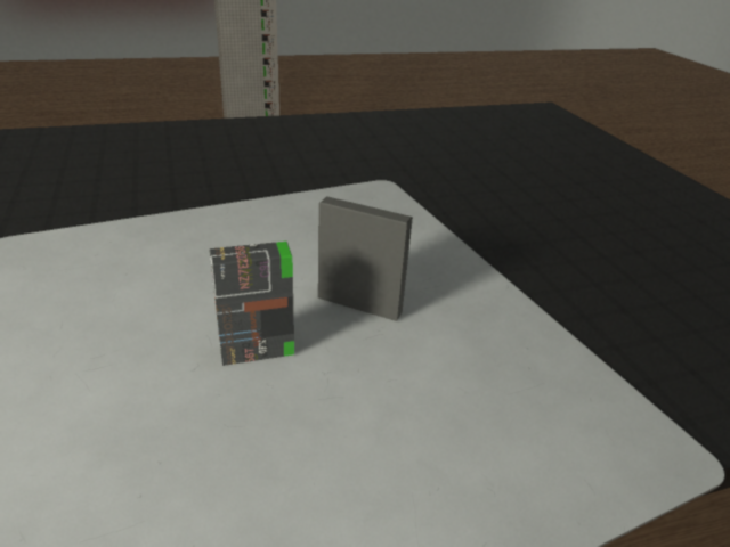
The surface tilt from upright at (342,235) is 0 deg.
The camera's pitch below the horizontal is 33 deg.
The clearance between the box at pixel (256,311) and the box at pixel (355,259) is 2.0 inches.
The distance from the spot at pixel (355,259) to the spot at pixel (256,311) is 3.5 inches.
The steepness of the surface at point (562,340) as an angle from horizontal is 0 deg.
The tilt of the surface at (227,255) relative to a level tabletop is 0 deg.
